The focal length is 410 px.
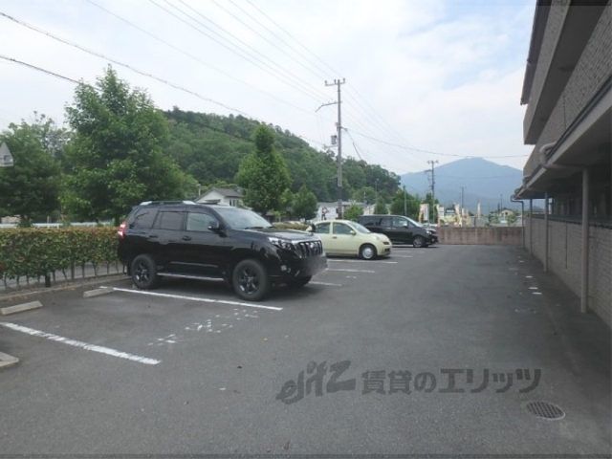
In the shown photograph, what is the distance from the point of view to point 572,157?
5910mm

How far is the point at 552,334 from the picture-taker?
552 cm

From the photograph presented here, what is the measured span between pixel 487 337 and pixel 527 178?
927 centimetres

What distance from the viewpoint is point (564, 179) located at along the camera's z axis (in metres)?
10.2

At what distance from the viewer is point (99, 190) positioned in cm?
1545

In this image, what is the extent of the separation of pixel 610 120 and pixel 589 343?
290cm

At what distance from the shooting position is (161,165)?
16.1 metres

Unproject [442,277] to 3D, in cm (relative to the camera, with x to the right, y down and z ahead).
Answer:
(353, 125, 1061)

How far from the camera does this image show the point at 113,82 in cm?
1611

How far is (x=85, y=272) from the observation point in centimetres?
1019

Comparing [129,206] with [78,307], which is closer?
[78,307]

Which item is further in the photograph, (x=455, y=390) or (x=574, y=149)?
(x=574, y=149)

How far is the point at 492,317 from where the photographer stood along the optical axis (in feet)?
21.0

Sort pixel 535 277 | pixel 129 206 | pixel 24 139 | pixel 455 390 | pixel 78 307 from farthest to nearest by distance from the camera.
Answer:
pixel 24 139 > pixel 129 206 > pixel 535 277 > pixel 78 307 > pixel 455 390

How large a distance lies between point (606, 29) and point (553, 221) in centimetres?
884

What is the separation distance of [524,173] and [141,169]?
14.9 metres

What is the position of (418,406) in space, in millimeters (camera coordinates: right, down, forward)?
(945, 1492, 3445)

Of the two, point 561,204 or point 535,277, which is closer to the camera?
point 535,277

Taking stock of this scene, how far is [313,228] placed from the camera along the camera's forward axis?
15758 millimetres

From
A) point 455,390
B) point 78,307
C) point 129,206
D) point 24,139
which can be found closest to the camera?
point 455,390

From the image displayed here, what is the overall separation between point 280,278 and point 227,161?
163ft

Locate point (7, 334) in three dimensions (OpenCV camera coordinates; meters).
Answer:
(-4.13, 1.45, 5.66)

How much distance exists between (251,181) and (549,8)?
15.5 metres
